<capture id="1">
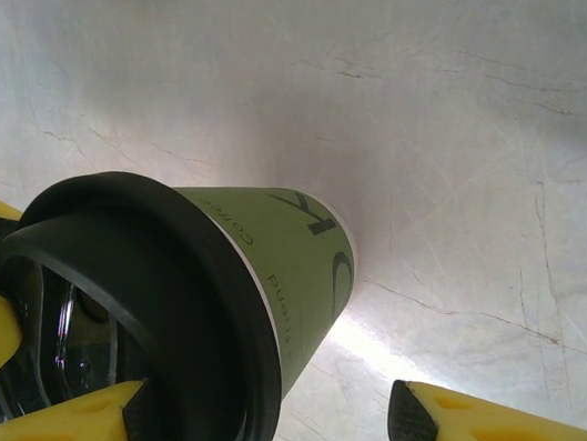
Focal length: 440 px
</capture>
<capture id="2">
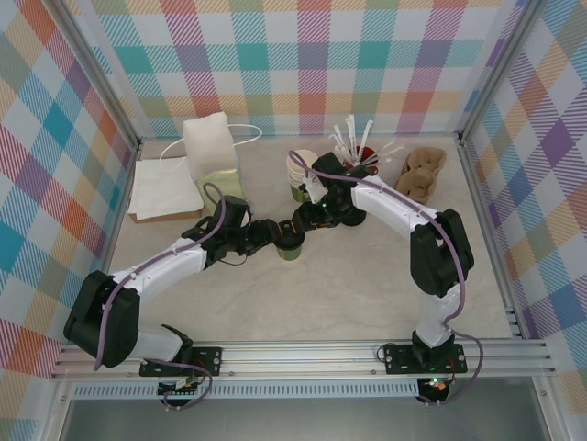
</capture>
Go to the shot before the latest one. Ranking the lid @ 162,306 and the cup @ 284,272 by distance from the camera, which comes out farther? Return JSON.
{"answer": "cup"}
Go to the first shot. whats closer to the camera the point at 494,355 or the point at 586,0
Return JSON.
{"answer": "point at 586,0"}
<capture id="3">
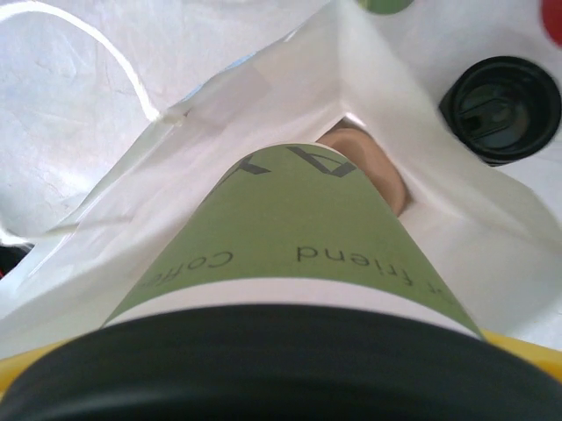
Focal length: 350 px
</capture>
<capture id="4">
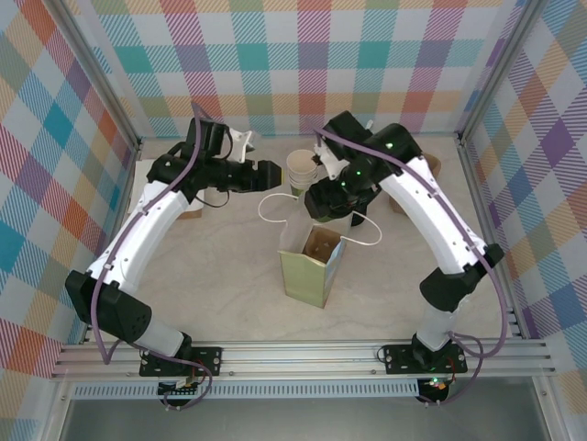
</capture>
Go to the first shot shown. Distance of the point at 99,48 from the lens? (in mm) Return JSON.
{"answer_mm": 230}
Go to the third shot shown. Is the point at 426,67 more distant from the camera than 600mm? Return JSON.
{"answer": false}
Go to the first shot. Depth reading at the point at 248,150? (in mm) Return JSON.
{"answer_mm": 202}
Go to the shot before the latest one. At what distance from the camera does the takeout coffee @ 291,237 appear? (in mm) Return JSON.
{"answer_mm": 67}
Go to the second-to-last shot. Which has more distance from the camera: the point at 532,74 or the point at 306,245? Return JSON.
{"answer": "point at 532,74"}
